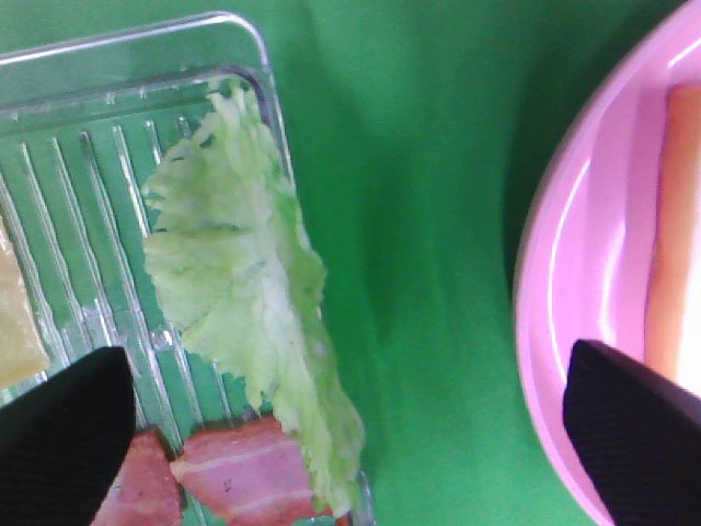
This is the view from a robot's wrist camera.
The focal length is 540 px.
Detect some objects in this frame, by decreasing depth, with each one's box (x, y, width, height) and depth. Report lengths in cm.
1. pink meat slice: [91, 430, 91, 96], 21.0 cm
2. pink meat slice: [171, 418, 148, 108], 20.6 cm
3. clear plastic tray: [0, 12, 292, 439], 17.6 cm
4. pink plate: [515, 0, 186, 526], 17.5 cm
5. beige bread slice: [644, 85, 57, 311], 16.2 cm

